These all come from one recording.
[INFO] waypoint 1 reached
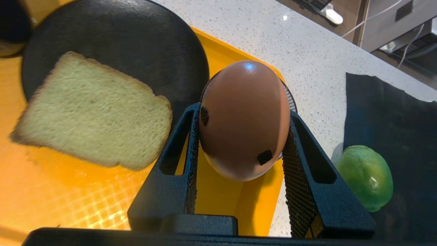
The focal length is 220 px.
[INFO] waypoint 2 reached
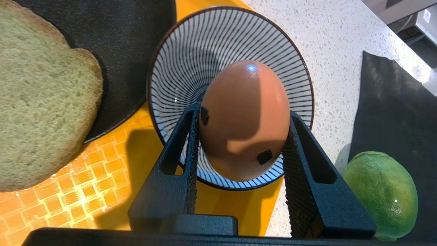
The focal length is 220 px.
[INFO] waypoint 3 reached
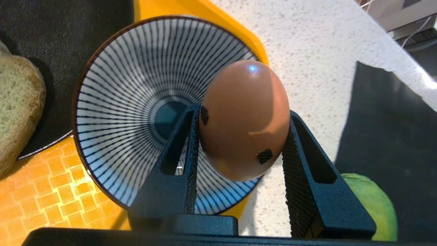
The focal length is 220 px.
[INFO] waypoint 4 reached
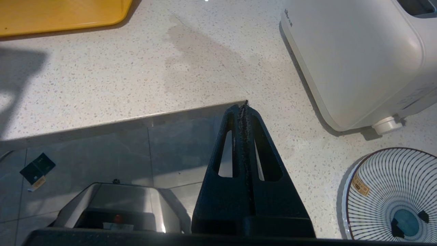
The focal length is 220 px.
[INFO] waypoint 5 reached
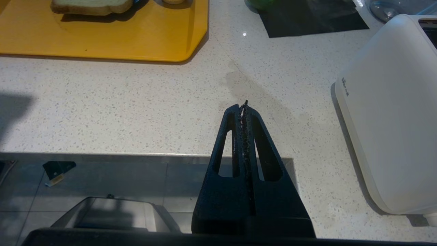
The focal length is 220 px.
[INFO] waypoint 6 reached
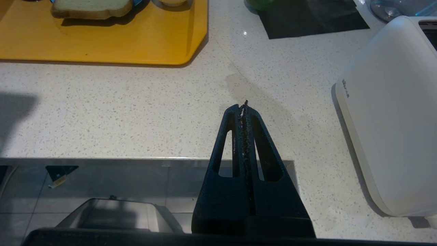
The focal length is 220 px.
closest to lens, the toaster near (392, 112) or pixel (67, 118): the toaster near (392, 112)
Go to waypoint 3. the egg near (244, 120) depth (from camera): 9.0 cm
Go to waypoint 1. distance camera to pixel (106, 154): 22.4 cm
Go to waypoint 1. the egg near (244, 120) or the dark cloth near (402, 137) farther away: the dark cloth
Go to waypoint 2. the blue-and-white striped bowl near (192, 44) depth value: 14.8 cm
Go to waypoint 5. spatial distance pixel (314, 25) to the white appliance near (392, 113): 30.3 cm
